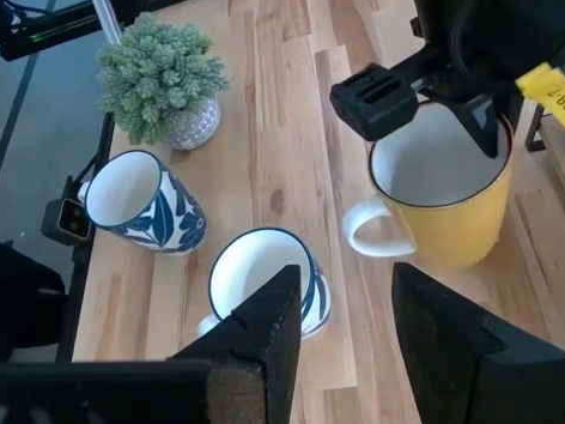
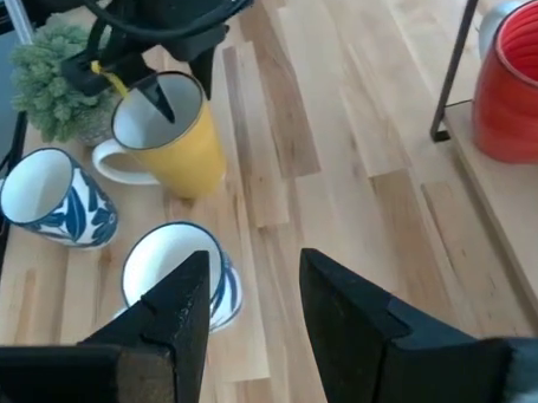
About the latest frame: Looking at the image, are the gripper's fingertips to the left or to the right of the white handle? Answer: Right
